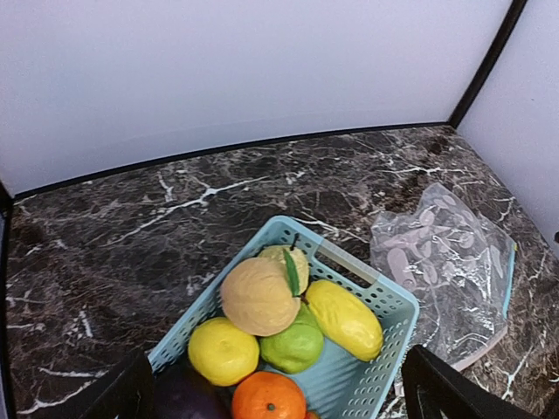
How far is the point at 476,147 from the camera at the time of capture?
0.786 meters

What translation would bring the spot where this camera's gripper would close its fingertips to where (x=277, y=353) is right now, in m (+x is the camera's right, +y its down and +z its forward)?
(0.003, 0.093, 0.191)

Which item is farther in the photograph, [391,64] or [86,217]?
[391,64]

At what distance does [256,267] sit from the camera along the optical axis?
26.9cm

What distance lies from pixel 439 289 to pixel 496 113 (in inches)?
24.85

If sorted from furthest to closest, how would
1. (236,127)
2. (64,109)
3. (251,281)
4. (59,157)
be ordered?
(236,127) → (59,157) → (64,109) → (251,281)

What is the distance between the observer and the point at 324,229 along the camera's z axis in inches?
18.25

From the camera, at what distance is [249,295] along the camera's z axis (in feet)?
0.835

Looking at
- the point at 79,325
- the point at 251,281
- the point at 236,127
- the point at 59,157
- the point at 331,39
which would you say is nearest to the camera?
the point at 251,281

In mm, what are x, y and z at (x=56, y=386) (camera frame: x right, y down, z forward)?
(-261, 212, 253)

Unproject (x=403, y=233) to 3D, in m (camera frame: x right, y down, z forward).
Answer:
(0.223, 0.039, 0.474)

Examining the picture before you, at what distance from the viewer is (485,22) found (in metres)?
0.531

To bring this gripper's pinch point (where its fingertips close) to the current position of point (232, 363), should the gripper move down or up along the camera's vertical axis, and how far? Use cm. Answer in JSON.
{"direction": "down", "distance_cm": 9.3}

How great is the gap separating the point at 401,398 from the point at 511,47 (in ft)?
2.968

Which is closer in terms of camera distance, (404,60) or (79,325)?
(79,325)

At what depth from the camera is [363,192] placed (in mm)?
528

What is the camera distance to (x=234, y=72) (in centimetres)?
45.2

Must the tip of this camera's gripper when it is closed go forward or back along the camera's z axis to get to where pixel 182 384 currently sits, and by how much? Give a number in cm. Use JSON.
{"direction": "forward", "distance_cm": 14.9}

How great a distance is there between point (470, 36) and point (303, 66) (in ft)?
1.623

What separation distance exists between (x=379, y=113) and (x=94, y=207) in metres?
0.639

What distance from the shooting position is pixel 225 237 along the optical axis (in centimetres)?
42.6

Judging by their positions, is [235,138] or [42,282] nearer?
[42,282]

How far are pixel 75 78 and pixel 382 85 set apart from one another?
0.598 meters

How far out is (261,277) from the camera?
0.854 ft

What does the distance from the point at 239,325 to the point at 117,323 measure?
0.175 meters

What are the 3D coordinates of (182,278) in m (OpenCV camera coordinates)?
(-0.117, 0.089, 0.377)

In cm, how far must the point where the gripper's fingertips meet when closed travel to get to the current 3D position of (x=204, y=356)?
20.1
